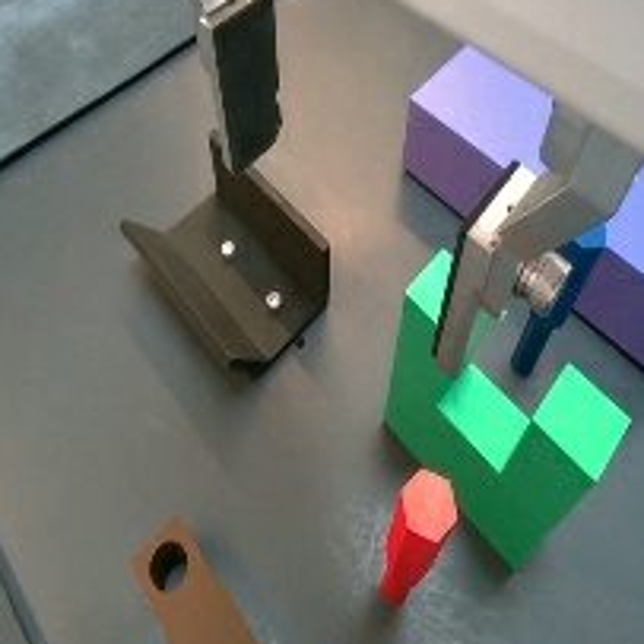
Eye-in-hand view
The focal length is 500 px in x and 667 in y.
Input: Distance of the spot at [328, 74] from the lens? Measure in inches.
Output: Close to 19 in.
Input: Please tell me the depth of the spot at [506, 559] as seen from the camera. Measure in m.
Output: That's 0.28 m.
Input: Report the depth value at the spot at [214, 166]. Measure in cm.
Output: The camera is 38 cm from the spot at [214, 166].
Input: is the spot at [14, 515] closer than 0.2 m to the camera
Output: No
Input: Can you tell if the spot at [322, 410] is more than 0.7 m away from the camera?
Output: No
